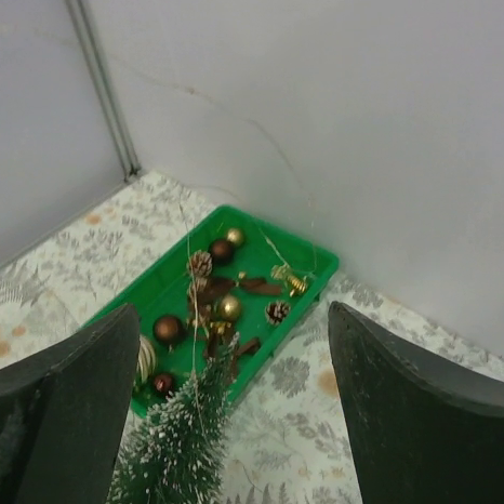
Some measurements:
Can you tell me whether the tree at <169, 469> or the gold ball at <236, 237> is closer to the camera? Reply in plain English.
Answer: It's the tree.
how wide the brown ball at <169, 329> is? Reply in plain English.
Answer: That'd be about 0.046 m.
Quick one: depth of the brown ball at <169, 329>? Reply in plain English.
Answer: Estimated at 0.632 m.
